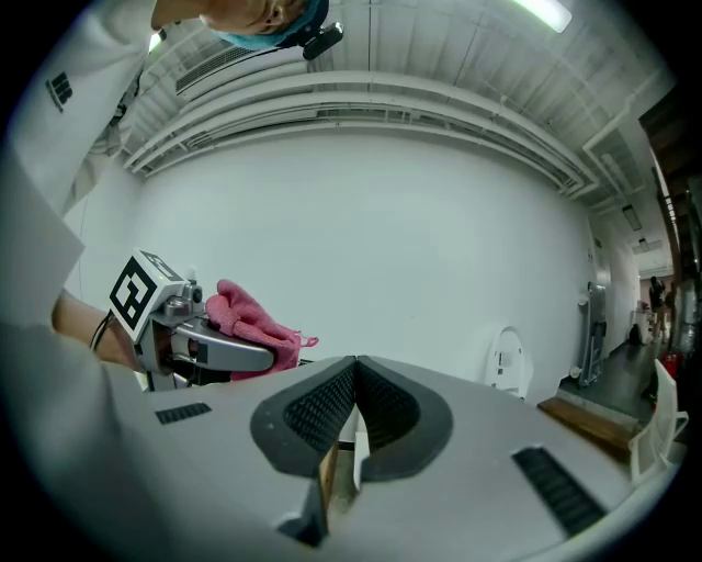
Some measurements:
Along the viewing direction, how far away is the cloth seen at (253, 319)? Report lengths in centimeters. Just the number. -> 13.5
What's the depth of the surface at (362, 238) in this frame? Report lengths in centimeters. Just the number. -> 111.9
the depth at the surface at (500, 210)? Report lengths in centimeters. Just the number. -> 111.4
